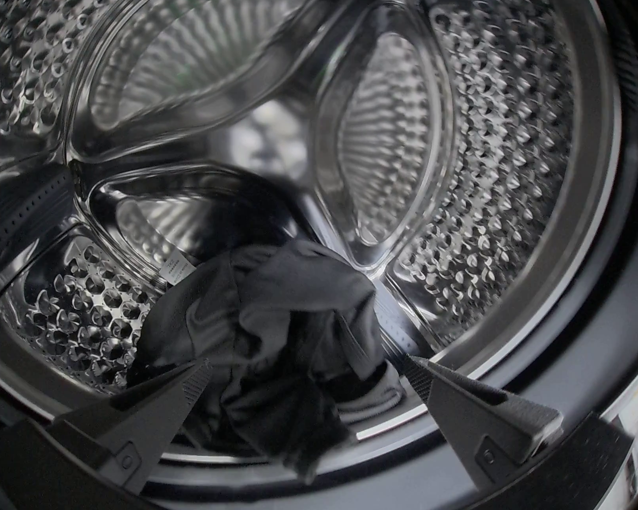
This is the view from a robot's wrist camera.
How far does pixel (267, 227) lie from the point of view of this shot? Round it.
Estimated at 26 cm.

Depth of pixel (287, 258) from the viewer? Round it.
12 cm.

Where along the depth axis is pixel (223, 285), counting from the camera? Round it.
About 13 cm from the camera.

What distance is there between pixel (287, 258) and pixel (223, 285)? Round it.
Close to 5 cm.

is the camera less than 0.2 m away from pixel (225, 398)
Yep.

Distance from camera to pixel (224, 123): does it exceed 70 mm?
Yep.

